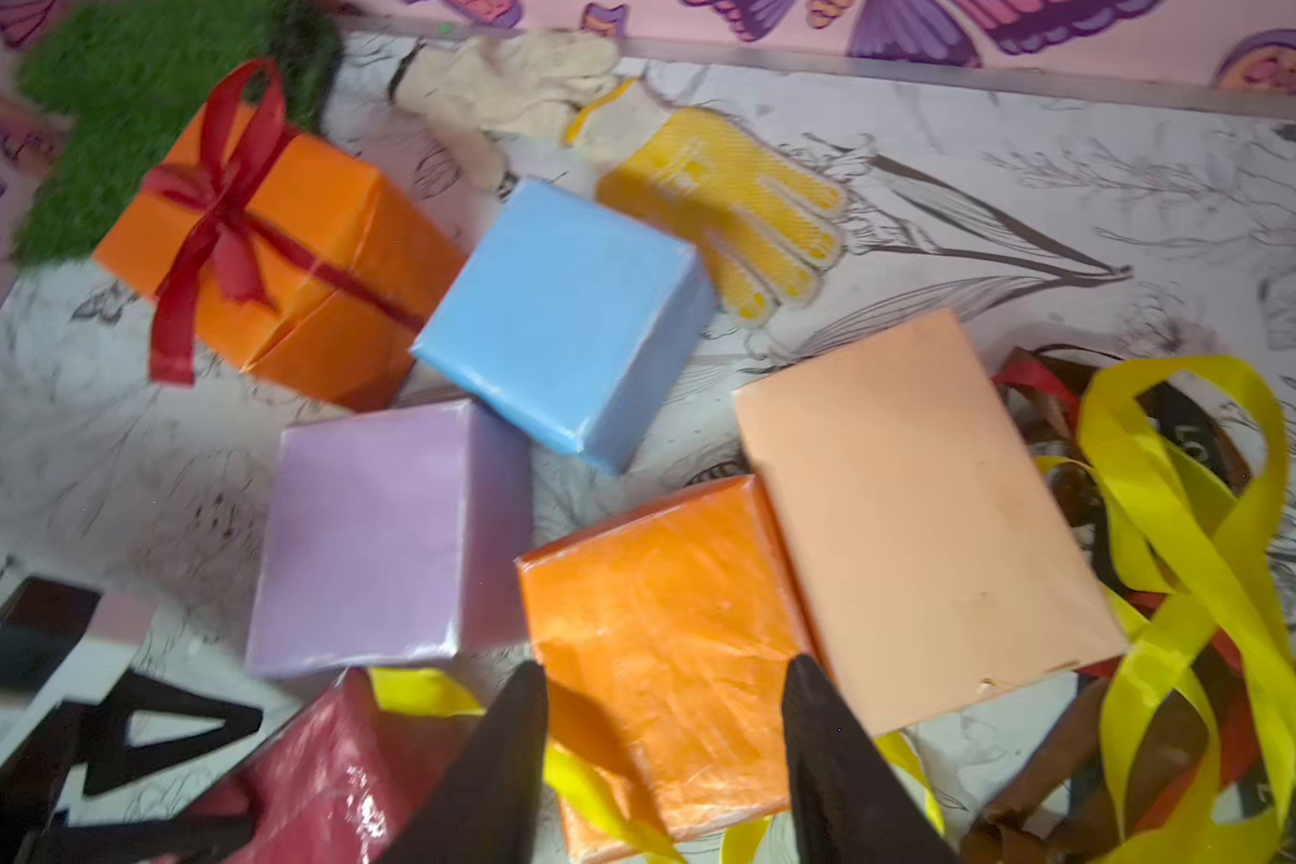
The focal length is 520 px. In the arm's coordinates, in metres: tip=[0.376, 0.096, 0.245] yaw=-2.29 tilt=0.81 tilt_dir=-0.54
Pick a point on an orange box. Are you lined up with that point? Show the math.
Orange box: at (669, 634)
Where the gripper would land if it went straight down: (728, 623)
Error right in the picture ~ -0.028 m
Error up in the picture ~ -0.006 m
Picture right, in the arm's axes = (cos(yaw), sin(yaw)) = (cos(-2.29), sin(-2.29)) = (-0.659, -0.752)
Picture up, in the arm's axes = (-sin(yaw), cos(yaw)) = (0.752, -0.659)
Move = error right * picture right + error up * picture up = -0.028 * (-0.659, -0.752) + (-0.006) * (0.752, -0.659) = (0.014, 0.025) m
Goal = tip + move = (0.376, 0.096) + (0.014, 0.025) = (0.390, 0.121) m
Length of the move = sqrt(0.014**2 + 0.025**2) = 0.029 m
Lined up (within 0.02 m)? 0.029 >= 0.02, so no
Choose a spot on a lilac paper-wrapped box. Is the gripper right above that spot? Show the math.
Lilac paper-wrapped box: at (401, 505)
Where the gripper would land if it went straight down: (728, 623)
Error right in the picture ~ -0.181 m
Error up in the picture ~ 0.053 m
Picture right, in the arm's axes = (cos(yaw), sin(yaw)) = (cos(-2.29), sin(-2.29)) = (-0.659, -0.752)
Picture up, in the arm's axes = (-sin(yaw), cos(yaw)) = (0.752, -0.659)
Move = error right * picture right + error up * picture up = -0.181 * (-0.659, -0.752) + 0.053 * (0.752, -0.659) = (0.159, 0.101) m
Goal = tip + move = (0.376, 0.096) + (0.159, 0.101) = (0.535, 0.197) m
Length of the move = sqrt(0.159**2 + 0.101**2) = 0.188 m
Lined up (within 0.02 m)? 0.188 >= 0.02, so no
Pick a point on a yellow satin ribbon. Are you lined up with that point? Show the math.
Yellow satin ribbon: at (1187, 534)
Where the gripper would land if it went straight down: (728, 623)
Error right in the picture ~ 0.212 m
Error up in the picture ~ 0.038 m
Picture right, in the arm's axes = (cos(yaw), sin(yaw)) = (cos(-2.29), sin(-2.29)) = (-0.659, -0.752)
Picture up, in the arm's axes = (-sin(yaw), cos(yaw)) = (0.752, -0.659)
Move = error right * picture right + error up * picture up = 0.212 * (-0.659, -0.752) + 0.038 * (0.752, -0.659) = (-0.111, -0.184) m
Goal = tip + move = (0.376, 0.096) + (-0.111, -0.184) = (0.265, -0.088) m
Length of the move = sqrt((-0.111)**2 + (-0.184)**2) = 0.215 m
Lined up (within 0.02 m)? 0.215 >= 0.02, so no
